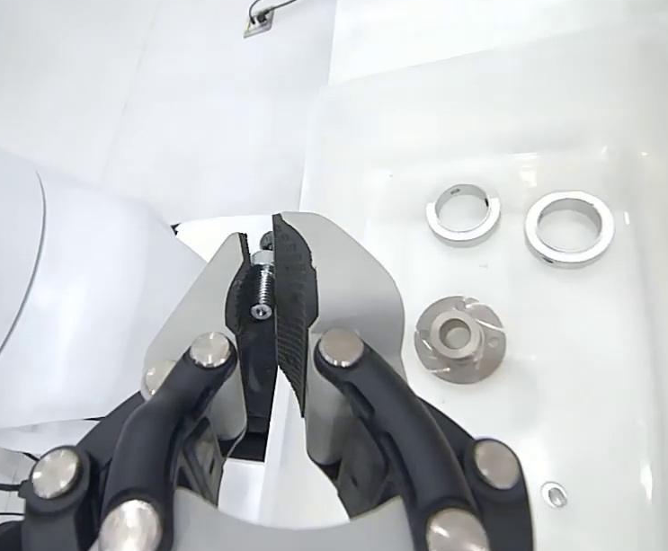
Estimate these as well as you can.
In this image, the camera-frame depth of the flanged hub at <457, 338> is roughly 282mm.
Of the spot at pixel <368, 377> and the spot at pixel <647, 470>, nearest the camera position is the spot at pixel <368, 377>.
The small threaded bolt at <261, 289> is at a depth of 120mm.
